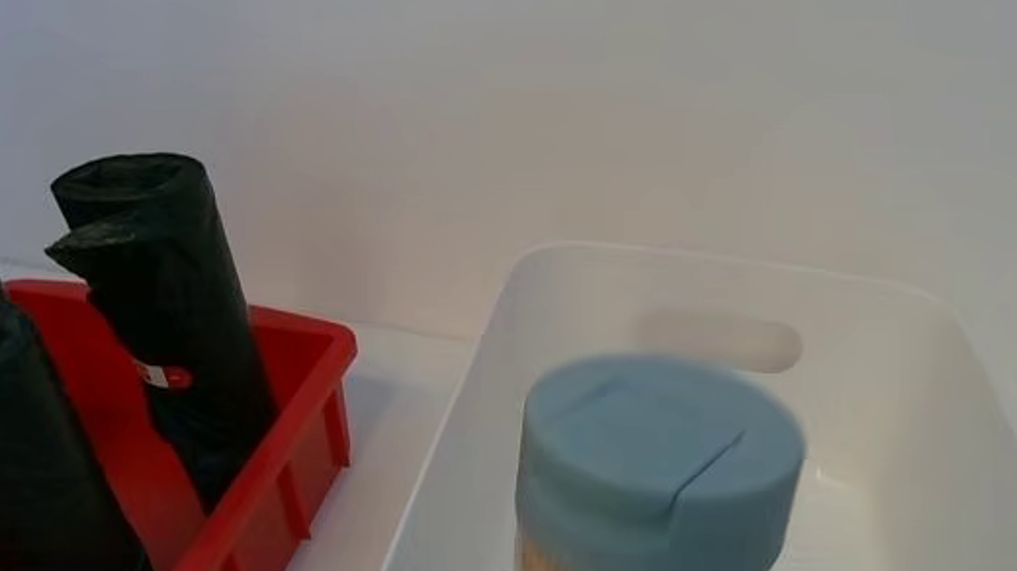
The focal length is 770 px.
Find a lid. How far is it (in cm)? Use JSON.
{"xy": [660, 464], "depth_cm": 10.9}
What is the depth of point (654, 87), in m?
0.36
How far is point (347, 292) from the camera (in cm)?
47.0
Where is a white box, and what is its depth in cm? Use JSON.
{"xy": [926, 556], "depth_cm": 31.0}
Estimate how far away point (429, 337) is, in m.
0.48
